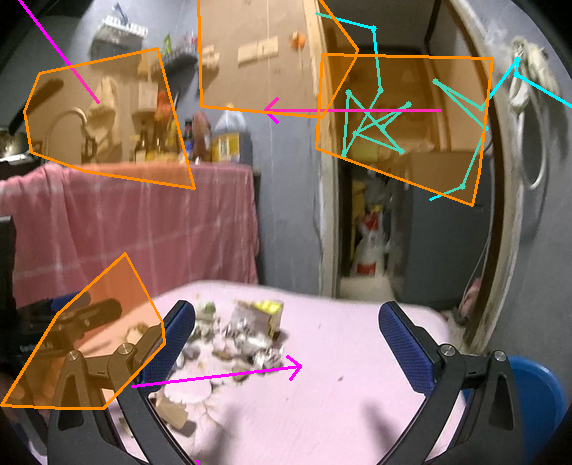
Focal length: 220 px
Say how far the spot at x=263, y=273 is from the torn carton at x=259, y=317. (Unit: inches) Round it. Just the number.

23

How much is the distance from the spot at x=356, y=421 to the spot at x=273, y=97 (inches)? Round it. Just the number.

33

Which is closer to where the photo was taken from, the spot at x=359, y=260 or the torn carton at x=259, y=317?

torn carton at x=259, y=317

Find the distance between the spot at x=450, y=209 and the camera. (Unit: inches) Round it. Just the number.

33

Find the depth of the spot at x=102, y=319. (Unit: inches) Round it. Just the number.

5

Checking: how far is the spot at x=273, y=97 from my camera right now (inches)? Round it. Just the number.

26

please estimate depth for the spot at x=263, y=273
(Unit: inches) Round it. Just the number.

33

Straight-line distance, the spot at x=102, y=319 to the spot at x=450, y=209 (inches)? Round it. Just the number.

47

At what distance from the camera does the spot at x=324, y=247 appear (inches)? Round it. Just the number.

29

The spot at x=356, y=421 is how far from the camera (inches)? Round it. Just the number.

5

